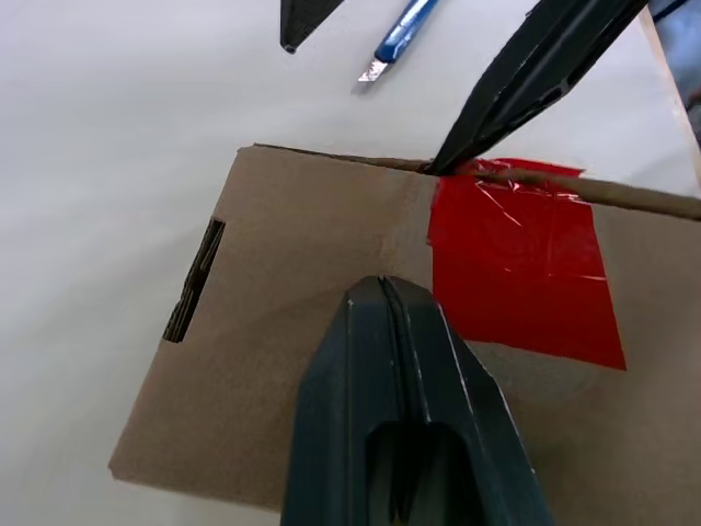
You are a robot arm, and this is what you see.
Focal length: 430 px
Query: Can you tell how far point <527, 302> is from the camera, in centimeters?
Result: 10.1 cm
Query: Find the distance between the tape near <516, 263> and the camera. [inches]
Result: 4.1 in
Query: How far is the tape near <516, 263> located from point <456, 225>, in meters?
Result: 0.017 m
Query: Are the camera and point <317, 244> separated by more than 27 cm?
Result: no
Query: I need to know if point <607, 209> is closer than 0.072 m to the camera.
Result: no
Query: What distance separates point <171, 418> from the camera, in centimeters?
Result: 8.7 cm
